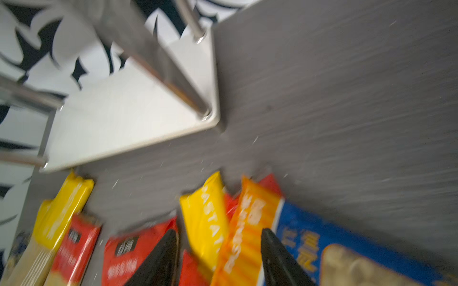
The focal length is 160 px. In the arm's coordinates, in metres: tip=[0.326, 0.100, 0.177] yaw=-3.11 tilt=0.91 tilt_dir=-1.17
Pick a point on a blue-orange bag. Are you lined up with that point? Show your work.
Blue-orange bag: at (248, 235)
Going straight down, the gripper lands at: (268, 220)
Error right in the image ≈ -0.014 m
Error up in the image ≈ -0.012 m
Image right, in the arm's axes = (cos(yaw), sin(yaw)) = (cos(-3.11), sin(-3.11)) = (-1.000, -0.032)
Image up, in the arm's axes = (-sin(yaw), cos(yaw)) = (0.032, -1.000)
Move = error right · image right + error up · image up = -0.014 · (-1.000, -0.032) + (-0.012) · (0.032, -1.000) = (0.014, 0.012) m
Goal = tip + move = (0.326, 0.100) + (0.014, 0.012) = (0.340, 0.112) m
Distance to move = √(0.014² + 0.012²) = 0.018 m
Lined up (within 0.02 m)? 0.018 < 0.02, so yes
